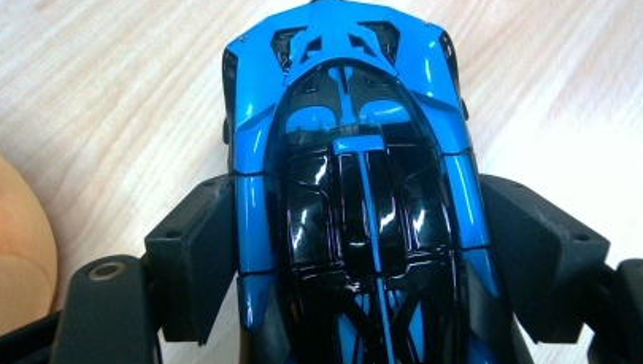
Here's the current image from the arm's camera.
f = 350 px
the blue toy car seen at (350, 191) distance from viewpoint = 7.4 cm.
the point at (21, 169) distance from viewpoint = 17.7 cm.
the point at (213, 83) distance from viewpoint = 18.2 cm.
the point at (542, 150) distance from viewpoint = 15.4 cm.
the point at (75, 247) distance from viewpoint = 16.1 cm.
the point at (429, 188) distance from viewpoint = 7.7 cm.
